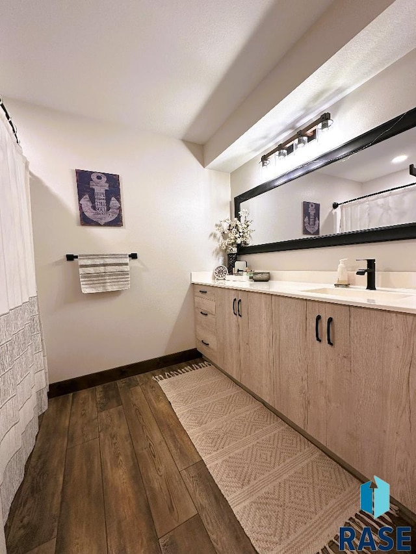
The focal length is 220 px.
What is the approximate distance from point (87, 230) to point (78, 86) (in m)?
1.06

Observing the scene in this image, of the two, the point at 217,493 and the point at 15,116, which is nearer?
the point at 217,493

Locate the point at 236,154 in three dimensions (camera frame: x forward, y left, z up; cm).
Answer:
(222, -29, 124)

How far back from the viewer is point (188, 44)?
1351mm

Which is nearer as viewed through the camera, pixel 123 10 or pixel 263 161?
pixel 123 10

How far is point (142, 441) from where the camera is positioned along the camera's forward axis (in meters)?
1.35

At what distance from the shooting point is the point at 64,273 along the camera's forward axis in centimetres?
191

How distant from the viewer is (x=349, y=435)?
1.04 meters

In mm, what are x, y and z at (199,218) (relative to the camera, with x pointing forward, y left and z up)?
(2498, 93, 666)

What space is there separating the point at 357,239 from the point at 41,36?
2.28m

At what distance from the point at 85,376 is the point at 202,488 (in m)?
1.45

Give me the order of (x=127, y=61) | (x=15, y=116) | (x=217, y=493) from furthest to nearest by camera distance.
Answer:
(x=15, y=116) > (x=127, y=61) > (x=217, y=493)

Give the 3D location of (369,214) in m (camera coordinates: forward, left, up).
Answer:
(1.42, -1.05, 0.40)

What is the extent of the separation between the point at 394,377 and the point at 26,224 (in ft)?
7.27

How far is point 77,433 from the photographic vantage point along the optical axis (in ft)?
4.75

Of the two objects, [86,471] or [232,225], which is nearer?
[86,471]

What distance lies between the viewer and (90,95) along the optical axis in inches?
67.7

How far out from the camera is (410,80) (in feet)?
3.88

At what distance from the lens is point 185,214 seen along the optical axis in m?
2.42

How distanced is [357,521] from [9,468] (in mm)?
1519

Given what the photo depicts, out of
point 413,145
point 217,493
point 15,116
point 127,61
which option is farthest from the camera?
point 15,116

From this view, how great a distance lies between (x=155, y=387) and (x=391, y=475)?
1.62m

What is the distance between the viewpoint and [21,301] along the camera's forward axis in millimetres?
1244
